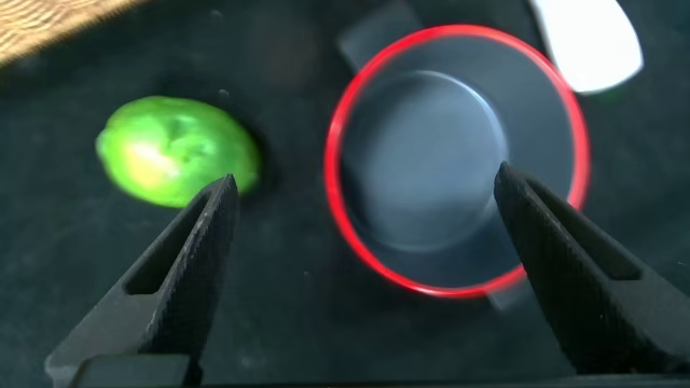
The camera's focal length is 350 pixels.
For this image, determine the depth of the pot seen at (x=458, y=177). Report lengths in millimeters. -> 258 millimeters.
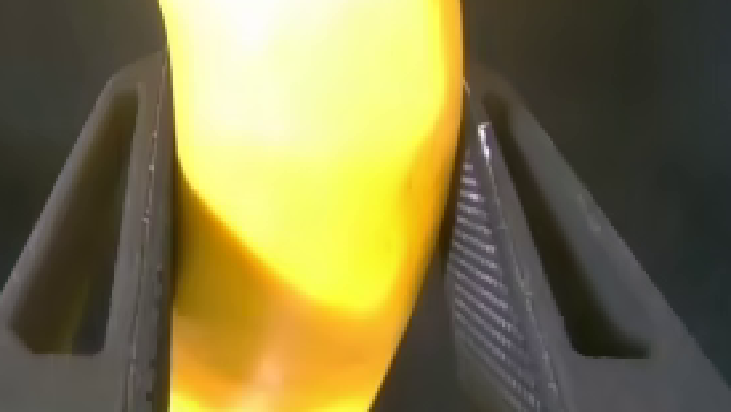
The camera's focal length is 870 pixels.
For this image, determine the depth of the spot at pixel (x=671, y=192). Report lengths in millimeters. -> 212 millimeters.
